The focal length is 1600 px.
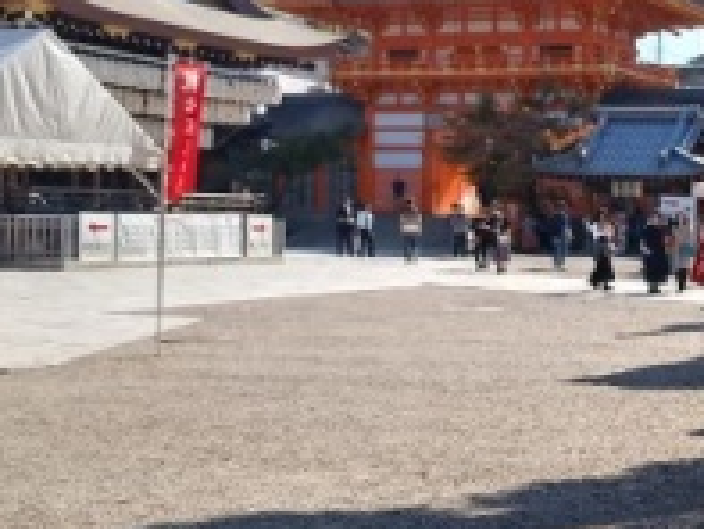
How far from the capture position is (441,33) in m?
48.0

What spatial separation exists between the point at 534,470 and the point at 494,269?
25.9m

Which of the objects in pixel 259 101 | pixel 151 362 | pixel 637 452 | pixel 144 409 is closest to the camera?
pixel 637 452

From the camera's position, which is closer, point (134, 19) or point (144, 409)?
point (144, 409)

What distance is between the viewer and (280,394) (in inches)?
507

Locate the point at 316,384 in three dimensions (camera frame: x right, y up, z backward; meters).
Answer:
(-0.30, -1.02, -13.66)

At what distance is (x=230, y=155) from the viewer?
156 ft

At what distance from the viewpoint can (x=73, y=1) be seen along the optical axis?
32.6 m

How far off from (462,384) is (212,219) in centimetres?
2226

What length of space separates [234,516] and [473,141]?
3907cm

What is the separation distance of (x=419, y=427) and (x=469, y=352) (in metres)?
5.80

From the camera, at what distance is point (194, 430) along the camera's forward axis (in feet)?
35.6

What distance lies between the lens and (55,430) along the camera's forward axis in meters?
10.8

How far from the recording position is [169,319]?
67.4ft

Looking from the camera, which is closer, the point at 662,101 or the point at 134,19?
the point at 134,19

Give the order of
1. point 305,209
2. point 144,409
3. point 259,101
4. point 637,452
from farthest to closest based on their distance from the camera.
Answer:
point 305,209
point 259,101
point 144,409
point 637,452

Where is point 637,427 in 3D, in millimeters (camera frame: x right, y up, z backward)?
(2043, -1163, -11292)

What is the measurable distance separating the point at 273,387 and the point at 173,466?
4010 mm

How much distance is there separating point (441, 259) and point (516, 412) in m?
28.8

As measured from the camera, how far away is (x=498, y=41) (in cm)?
4747

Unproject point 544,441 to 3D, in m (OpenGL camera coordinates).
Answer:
(1.28, -1.17, -10.50)

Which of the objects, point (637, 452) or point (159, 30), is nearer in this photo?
point (637, 452)

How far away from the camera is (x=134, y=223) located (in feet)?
108
